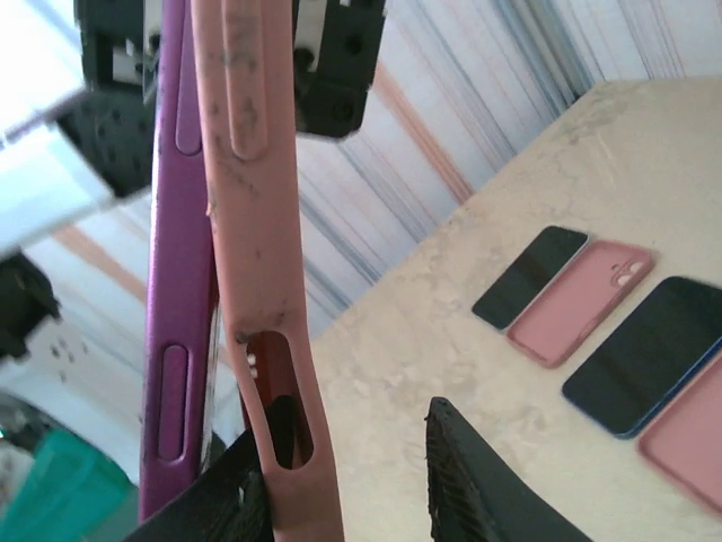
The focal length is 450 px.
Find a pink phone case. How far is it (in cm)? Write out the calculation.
Location: (605, 271)
Endpoints: (527, 354), (629, 245)
Apparent span = sqrt((629 - 527)^2 + (354 - 245)^2) = 149 px
True span ≈ 15.3 cm
Depth = focal length * true span / apparent span = 450 * 15.3 / 149 = 46.2 cm
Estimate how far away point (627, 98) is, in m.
0.640
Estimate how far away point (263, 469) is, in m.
0.070
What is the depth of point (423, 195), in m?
0.795
